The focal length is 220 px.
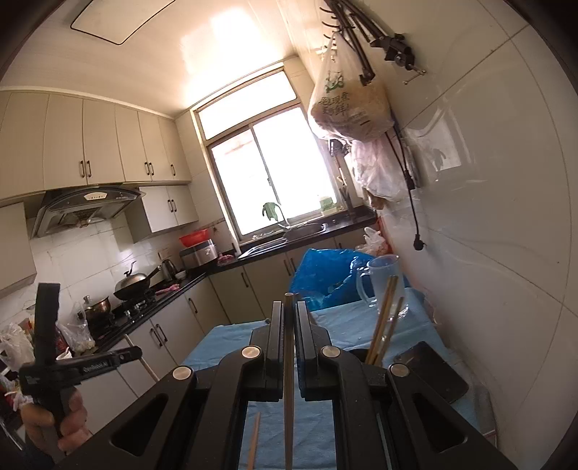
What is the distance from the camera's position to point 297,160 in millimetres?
2056

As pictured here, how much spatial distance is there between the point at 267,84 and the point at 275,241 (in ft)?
5.663

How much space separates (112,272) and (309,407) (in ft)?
5.907

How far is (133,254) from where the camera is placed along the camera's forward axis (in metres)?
1.664

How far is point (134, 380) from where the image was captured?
83.5cm

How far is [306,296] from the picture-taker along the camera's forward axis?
90.4 centimetres

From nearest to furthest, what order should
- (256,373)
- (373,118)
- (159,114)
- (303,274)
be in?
(256,373) < (373,118) < (303,274) < (159,114)

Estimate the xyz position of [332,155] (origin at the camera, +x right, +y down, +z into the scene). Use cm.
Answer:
(41.7, -84.1, 180.9)

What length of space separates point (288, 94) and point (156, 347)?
250.3 centimetres

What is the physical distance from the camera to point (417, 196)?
574 mm

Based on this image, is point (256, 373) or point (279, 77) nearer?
point (256, 373)

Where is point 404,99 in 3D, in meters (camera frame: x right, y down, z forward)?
(0.284, -0.359, 0.379)

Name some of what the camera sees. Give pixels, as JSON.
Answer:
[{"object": "tiled wall", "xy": [488, 217]}]

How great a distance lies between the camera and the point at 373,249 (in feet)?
4.087

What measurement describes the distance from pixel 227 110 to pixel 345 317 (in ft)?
8.008

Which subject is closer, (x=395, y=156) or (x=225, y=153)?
(x=395, y=156)

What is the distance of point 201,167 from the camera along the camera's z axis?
2.174m

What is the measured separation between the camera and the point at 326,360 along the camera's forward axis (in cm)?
7.3
